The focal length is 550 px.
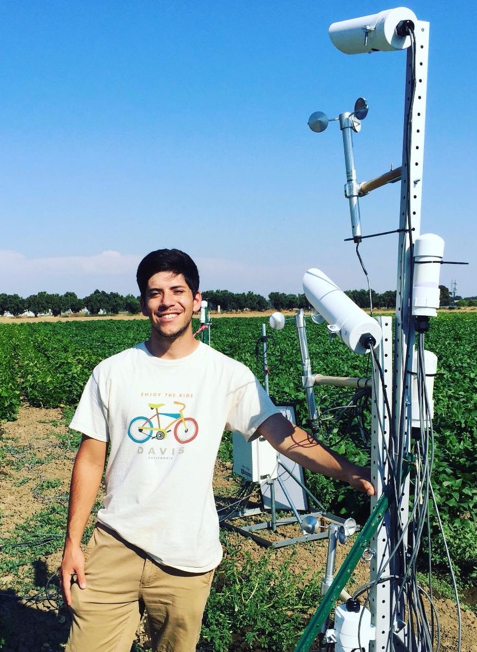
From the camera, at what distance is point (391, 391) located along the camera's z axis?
2.37 metres

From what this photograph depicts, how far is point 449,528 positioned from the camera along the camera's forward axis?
16.0ft

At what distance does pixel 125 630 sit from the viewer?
2.28 meters

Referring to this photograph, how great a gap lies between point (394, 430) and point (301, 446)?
40 centimetres

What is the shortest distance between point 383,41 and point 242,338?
2329 cm

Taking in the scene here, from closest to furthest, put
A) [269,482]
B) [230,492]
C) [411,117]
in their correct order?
[411,117]
[269,482]
[230,492]

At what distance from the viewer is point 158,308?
2375mm

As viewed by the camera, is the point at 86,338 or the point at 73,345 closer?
the point at 73,345

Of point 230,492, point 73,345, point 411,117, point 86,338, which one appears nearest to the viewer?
point 411,117

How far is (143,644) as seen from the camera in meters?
3.46

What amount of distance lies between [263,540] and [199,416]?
3.03 meters

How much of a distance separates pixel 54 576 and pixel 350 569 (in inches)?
122

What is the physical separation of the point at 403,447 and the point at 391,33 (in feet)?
5.49

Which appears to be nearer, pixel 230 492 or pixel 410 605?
pixel 410 605

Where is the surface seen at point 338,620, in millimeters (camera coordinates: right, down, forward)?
(433, 1275, 2367)

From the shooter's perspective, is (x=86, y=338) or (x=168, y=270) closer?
(x=168, y=270)

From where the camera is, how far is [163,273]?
2410 mm

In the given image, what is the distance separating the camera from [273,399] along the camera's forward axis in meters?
7.32

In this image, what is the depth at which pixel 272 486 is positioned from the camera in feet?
16.8

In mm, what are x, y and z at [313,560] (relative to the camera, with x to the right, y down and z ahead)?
(631, 1981, 4637)

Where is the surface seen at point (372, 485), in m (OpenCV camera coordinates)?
(0.57, 0.68, 2.35)

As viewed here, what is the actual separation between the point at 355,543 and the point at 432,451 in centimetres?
48

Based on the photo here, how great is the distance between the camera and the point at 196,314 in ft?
10.1
